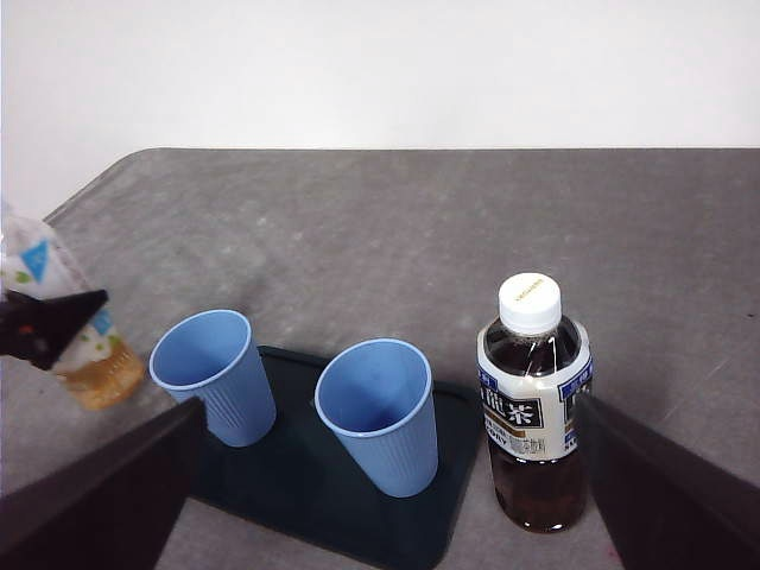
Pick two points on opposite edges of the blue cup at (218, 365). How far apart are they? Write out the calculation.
True size ≈ 11.7 cm
Edge pixels: (174, 327), (275, 415)
Apparent size = √((275 - 174)² + (415 - 327)²) = 134 px
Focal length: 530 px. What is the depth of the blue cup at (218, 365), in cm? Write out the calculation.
Depth = focal length · true size / apparent size = 530 · 11.7 / 134 = 46.3 cm
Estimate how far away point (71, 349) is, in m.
0.45
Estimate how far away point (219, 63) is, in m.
0.84
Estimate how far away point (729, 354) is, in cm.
45.2
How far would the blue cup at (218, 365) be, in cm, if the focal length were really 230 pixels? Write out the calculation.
Depth = focal length · true size / apparent size = 230 · 11.7 / 134 = 20.1 cm
